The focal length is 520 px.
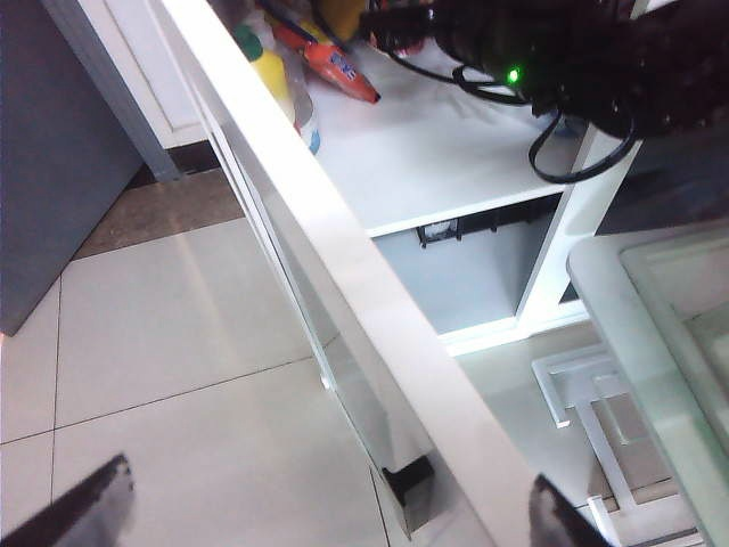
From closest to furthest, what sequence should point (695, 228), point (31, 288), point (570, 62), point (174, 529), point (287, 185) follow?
point (287, 185) → point (570, 62) → point (695, 228) → point (174, 529) → point (31, 288)

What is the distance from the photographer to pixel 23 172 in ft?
3.66

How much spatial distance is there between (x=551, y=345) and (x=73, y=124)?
1.19 metres

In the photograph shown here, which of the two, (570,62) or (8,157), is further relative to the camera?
(8,157)

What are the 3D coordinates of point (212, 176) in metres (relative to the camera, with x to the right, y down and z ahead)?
(-0.453, -0.276, 1.449)

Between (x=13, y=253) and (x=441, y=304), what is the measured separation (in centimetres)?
95.6

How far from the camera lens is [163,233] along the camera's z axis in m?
1.36

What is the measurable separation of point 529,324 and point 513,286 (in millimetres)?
87

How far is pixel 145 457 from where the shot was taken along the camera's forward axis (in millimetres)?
1051

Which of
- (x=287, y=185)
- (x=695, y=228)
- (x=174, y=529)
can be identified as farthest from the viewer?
(x=174, y=529)

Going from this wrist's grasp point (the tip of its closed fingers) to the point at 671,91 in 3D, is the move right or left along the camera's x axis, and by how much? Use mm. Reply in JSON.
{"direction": "right", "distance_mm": 169}

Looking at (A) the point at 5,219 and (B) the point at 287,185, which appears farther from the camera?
(A) the point at 5,219

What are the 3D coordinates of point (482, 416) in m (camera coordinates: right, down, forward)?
(0.028, 0.037, 0.135)

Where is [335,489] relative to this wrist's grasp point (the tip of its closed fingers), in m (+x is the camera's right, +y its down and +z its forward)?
(-0.065, 0.373, 0.898)

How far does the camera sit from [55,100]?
3.704ft

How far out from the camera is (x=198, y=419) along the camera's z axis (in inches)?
42.68

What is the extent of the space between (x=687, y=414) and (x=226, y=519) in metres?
0.80

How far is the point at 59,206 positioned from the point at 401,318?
1339 mm

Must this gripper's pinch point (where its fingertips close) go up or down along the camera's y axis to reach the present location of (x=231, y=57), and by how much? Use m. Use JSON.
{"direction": "up", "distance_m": 0.126}

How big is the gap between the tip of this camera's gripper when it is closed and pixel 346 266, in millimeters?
76

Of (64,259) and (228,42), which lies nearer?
(228,42)

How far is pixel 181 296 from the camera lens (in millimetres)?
1249

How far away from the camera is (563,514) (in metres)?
0.08

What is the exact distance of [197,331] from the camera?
119.5cm

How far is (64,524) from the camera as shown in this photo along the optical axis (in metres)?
0.08

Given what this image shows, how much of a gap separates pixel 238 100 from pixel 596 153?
546 millimetres

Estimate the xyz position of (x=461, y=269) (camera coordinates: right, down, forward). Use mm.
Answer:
(195, -12, 1149)
